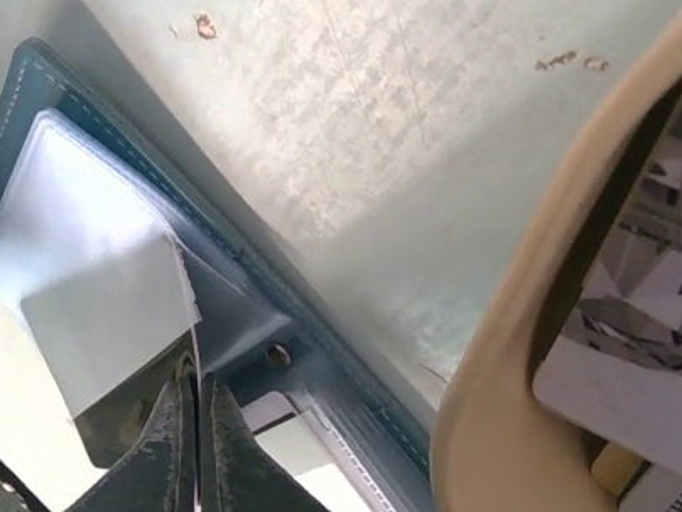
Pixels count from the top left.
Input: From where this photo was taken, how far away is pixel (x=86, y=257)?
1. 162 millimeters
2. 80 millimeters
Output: 1
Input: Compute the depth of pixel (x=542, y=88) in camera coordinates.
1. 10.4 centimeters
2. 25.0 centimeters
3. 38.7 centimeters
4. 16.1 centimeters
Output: 1
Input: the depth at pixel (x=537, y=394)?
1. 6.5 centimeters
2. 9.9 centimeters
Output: 2
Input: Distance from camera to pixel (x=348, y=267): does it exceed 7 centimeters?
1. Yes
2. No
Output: 1
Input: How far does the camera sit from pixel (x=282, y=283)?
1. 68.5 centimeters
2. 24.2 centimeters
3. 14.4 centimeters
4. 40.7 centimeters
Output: 3
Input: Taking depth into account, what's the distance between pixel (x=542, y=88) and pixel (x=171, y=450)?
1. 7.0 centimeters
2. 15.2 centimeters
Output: 1
